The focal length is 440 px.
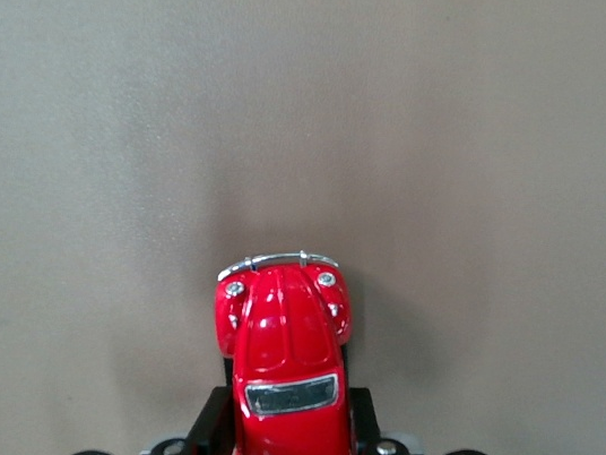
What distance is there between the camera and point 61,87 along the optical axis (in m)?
0.14

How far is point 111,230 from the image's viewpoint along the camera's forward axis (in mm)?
152

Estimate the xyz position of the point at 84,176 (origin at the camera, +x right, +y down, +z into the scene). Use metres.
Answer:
(-0.073, -0.017, 0.149)

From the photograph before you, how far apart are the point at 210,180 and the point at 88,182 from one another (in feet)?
0.13

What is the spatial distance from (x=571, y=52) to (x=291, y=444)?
0.17m

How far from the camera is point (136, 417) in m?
0.16

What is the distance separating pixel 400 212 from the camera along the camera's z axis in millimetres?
163

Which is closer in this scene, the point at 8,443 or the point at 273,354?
the point at 273,354

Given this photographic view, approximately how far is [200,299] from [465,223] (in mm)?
103

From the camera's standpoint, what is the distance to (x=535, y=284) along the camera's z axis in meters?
0.17

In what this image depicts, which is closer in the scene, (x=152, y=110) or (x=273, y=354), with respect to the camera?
(x=273, y=354)

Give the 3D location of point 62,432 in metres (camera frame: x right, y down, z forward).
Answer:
(-0.087, 0.075, 0.158)

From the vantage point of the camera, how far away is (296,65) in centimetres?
15.2

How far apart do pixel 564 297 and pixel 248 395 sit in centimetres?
13.5

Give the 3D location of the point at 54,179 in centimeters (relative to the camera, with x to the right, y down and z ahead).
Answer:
(-8.2, -1.6, 14.8)

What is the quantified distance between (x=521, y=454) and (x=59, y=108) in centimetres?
22.5

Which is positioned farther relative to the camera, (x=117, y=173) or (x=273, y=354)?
(x=117, y=173)

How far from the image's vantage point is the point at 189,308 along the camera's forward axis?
158mm

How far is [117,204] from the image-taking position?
0.15 m

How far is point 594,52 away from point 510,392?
5.45 inches

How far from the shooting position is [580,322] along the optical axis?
178mm
